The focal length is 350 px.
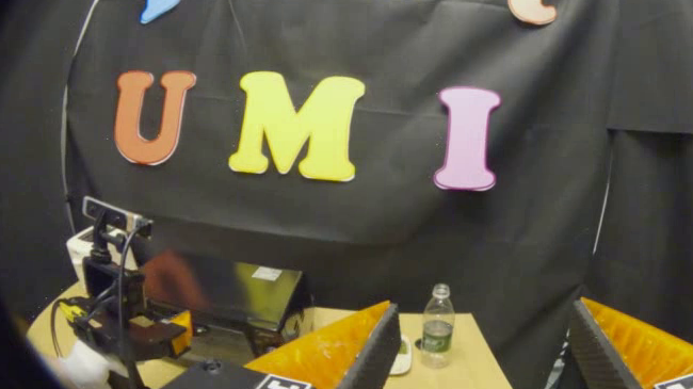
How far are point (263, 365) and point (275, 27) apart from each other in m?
0.957

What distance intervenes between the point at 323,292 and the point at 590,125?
0.904 meters

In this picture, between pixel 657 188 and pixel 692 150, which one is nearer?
pixel 692 150

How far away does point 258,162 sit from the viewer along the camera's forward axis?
90.2 cm

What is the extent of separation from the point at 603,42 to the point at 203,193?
48.37 inches

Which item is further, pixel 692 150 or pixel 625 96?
pixel 625 96

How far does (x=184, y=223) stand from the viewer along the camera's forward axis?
865 millimetres

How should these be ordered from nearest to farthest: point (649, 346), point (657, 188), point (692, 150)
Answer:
point (649, 346) → point (692, 150) → point (657, 188)

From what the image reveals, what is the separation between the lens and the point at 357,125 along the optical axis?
851 millimetres

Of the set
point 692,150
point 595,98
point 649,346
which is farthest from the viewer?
point 595,98

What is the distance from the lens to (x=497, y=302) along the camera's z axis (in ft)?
2.841

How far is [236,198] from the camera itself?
2.945 feet

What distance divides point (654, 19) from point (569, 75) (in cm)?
32.2

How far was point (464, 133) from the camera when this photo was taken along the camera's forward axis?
0.802 metres

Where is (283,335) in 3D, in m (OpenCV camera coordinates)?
(-0.117, 0.243, 0.497)

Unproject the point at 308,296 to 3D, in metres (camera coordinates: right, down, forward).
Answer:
(-0.094, 0.242, 0.709)

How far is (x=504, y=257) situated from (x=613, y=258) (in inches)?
12.01

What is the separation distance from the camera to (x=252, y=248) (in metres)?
0.900

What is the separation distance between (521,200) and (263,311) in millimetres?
698

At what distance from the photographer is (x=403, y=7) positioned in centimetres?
79.3

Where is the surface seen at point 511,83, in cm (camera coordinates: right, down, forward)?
(40.1, -32.2, 75.6)

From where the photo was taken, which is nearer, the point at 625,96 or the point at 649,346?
the point at 649,346

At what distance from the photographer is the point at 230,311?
0.517 metres
